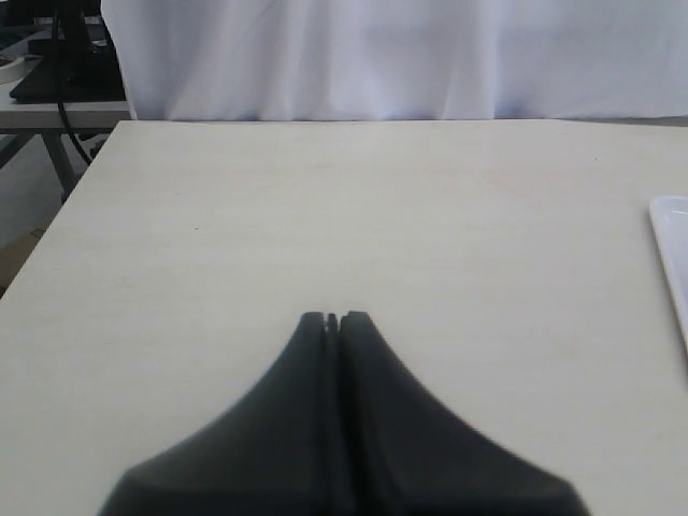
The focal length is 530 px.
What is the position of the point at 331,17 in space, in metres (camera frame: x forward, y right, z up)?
(0.595, -0.012, 0.242)

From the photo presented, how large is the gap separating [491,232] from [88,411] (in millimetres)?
339

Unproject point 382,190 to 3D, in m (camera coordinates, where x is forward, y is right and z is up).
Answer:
(0.532, 0.040, 0.044)

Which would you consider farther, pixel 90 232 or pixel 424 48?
pixel 424 48

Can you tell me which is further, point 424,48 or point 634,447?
point 424,48

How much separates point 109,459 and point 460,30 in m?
0.539

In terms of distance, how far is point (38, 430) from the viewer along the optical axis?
0.311 meters

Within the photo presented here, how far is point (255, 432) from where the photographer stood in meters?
0.068

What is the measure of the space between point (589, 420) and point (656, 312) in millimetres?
122

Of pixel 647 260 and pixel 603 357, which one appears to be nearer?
pixel 603 357

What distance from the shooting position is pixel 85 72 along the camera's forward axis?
29.76 inches

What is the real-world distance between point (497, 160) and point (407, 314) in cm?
27.2

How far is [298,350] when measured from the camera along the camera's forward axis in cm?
9.6

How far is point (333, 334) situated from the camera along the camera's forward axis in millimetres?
110

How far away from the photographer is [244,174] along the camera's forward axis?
1.840ft

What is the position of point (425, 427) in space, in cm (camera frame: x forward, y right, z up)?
(7.3, 1.1, -2.6)

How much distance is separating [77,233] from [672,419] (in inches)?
18.47

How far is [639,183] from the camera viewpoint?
53.8cm

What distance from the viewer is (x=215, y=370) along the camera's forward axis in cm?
34.5

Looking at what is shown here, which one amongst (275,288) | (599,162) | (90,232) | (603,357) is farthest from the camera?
(599,162)

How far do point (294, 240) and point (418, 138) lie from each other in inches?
9.56

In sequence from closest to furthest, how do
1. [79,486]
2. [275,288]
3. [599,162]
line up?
[79,486]
[275,288]
[599,162]

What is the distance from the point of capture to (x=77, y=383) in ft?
1.117
